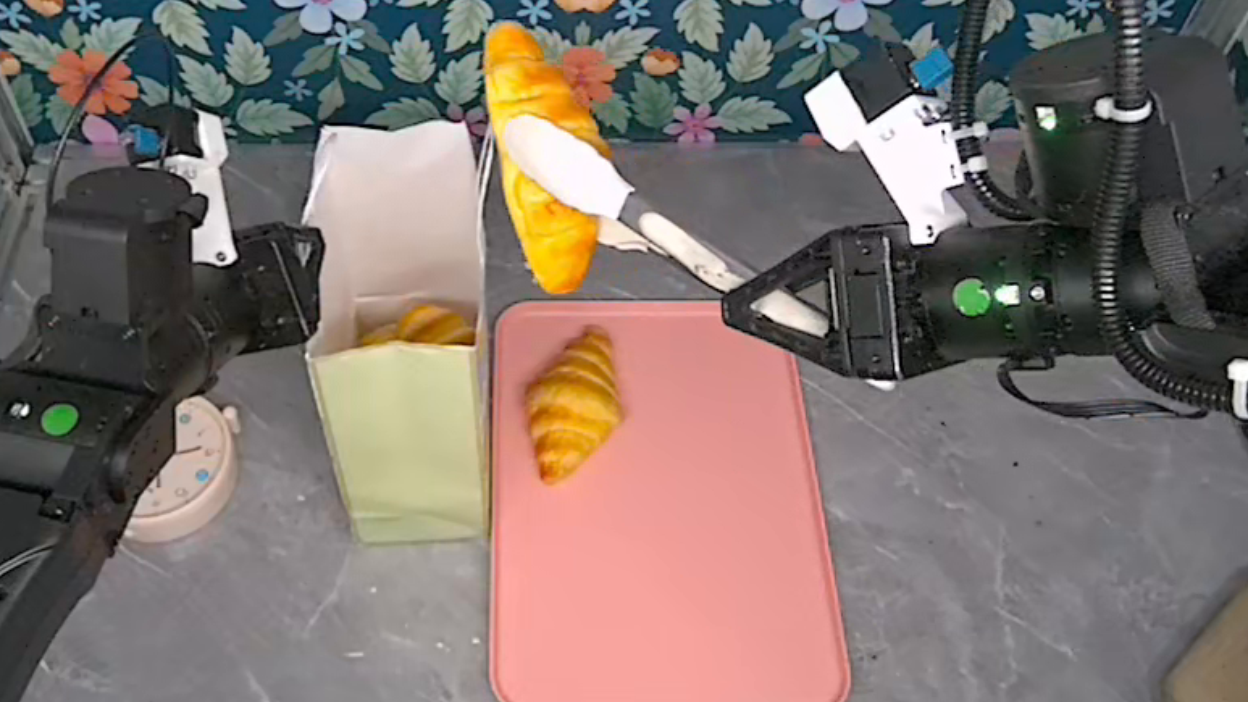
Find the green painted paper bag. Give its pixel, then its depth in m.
(397, 344), 0.761 m
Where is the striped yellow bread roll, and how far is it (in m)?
(425, 323), 0.952 m
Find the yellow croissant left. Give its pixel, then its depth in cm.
(573, 399), 98.5 cm
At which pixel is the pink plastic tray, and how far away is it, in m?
(661, 549), 0.966 m
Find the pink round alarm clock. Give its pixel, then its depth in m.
(186, 499), 0.951 m
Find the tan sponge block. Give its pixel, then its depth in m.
(1224, 678), 0.856 m
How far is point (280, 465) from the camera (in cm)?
101.0
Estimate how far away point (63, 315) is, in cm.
54.4
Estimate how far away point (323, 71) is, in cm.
119.3
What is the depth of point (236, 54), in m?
1.18
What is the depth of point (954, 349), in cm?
50.5
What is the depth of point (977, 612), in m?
0.93
